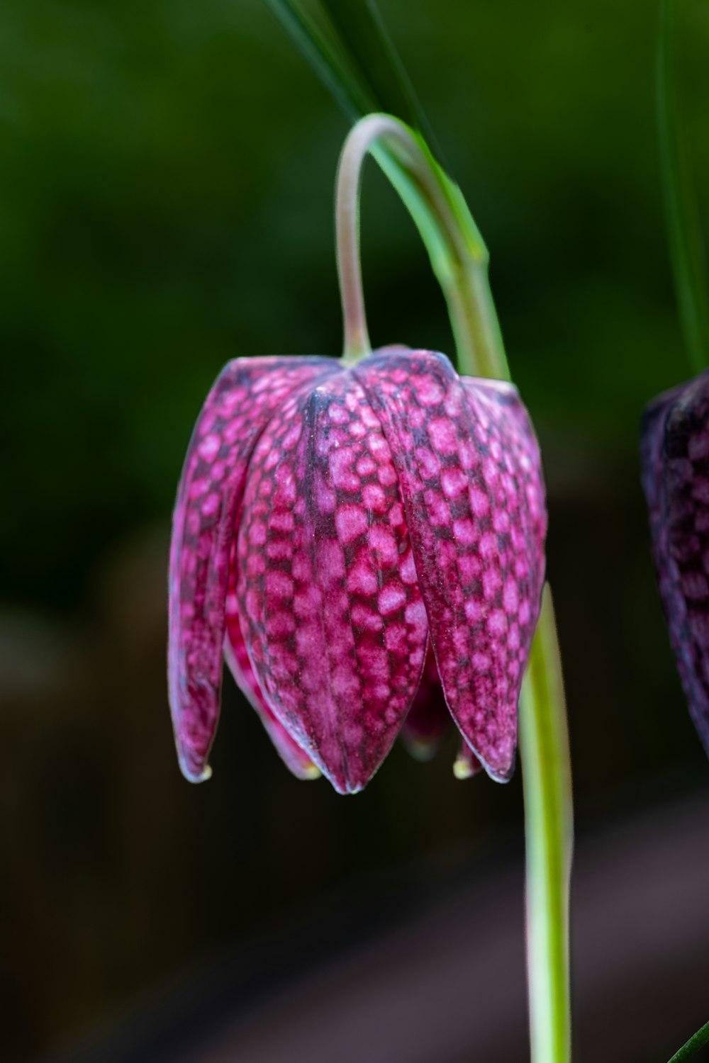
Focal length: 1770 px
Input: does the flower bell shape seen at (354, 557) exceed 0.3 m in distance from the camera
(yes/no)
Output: no
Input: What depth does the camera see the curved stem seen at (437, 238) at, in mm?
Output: 168 mm
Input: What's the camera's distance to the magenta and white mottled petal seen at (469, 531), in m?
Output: 0.154 m
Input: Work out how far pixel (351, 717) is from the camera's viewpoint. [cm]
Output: 15.2 cm
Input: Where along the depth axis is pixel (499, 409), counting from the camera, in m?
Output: 0.161 m
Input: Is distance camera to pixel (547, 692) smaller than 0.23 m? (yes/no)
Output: yes
